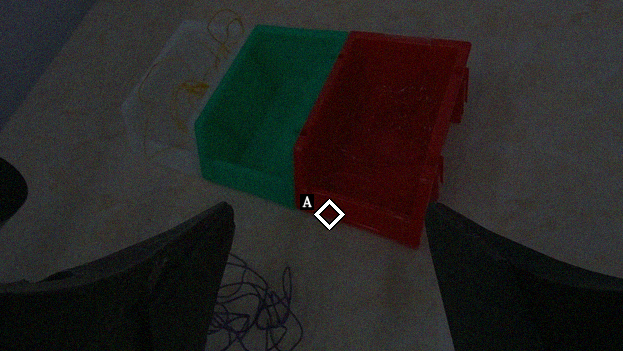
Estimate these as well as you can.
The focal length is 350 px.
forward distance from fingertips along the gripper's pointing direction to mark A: 85 mm
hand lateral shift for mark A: 6 mm left
